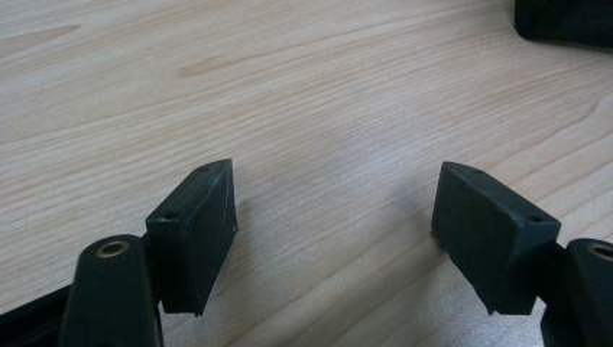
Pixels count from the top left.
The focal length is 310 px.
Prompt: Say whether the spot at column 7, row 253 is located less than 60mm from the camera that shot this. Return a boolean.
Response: False

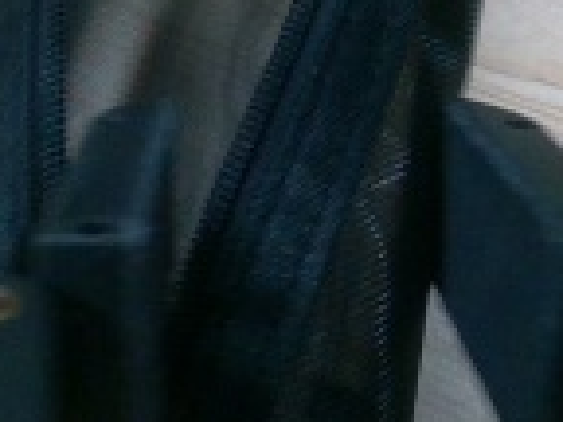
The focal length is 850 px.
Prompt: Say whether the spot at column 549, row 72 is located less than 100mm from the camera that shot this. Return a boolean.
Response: False

